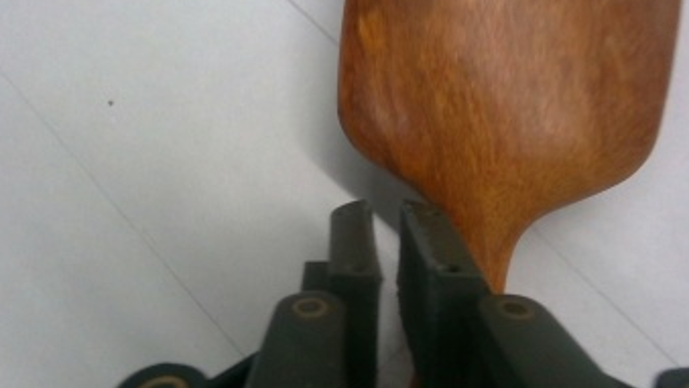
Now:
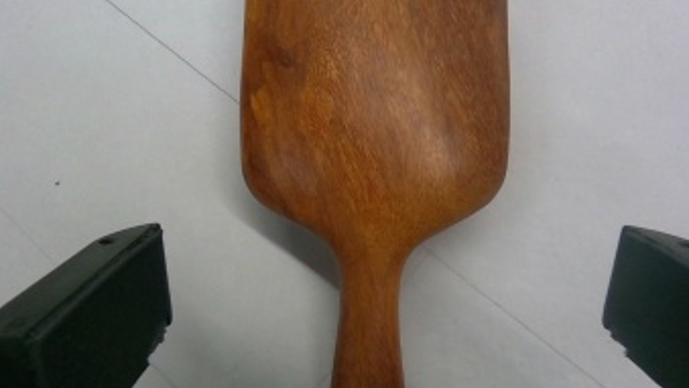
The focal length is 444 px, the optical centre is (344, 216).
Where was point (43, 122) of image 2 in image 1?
[97, 31]
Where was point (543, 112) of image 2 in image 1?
[681, 77]
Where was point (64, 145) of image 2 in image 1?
[119, 59]
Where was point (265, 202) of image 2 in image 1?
[364, 148]
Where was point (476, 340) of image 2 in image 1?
[573, 329]
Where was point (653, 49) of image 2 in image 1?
out of view
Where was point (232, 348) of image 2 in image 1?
hidden
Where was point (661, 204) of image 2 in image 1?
out of view
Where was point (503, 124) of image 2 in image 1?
[665, 85]
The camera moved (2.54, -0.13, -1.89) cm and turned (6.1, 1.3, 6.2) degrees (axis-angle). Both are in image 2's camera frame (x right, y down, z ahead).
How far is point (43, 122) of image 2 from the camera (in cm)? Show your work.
Match in image 1: (97, 31)
Lens distortion: small
Without the rotation = (97, 31) rotated by (-6.1, -1.3, -6.2) degrees = (77, 109)
Parallax in x = 77 - 43 = 34 px
Pixels from centre = 77 - 344 = -267 px
Depth = (focal length * move right - pixels from centre * move ahead) / parallax = (444 * 2.54 - (-267) * (-1.89)) / 34 = (1127.76 - 504.63) / 34 = 623.13 / 34 = 18.3 cm
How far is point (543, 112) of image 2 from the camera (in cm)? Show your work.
Match in image 1: (681, 77)
Lens distortion: small
Without the rotation = (681, 77) rotated by (-6.1, -1.3, -6.2) degrees = (642, 96)
Parallax in x = 642 - 543 = 99 px
Pixels from centre = 642 - 344 = 298 px
Depth = (focal length * move right - pixels from centre * move ahead) / parallax = (444 * 2.54 - 298 * (-1.89)) / 99 = (1127.76 - (-563.22)) / 99 = 1690.98 / 99 = 17.1 cm
